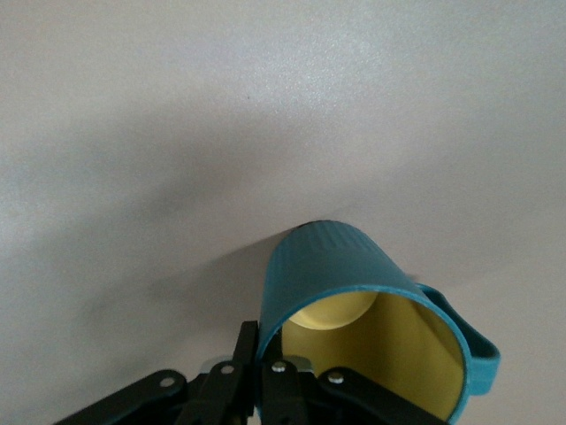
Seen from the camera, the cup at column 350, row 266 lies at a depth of 140 millimetres.
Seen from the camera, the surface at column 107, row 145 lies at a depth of 188 millimetres.
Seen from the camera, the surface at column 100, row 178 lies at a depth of 192 millimetres.
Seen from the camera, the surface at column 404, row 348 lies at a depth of 178 millimetres.
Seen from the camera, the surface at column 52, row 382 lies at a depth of 226 millimetres.
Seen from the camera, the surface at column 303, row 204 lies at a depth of 208 millimetres.
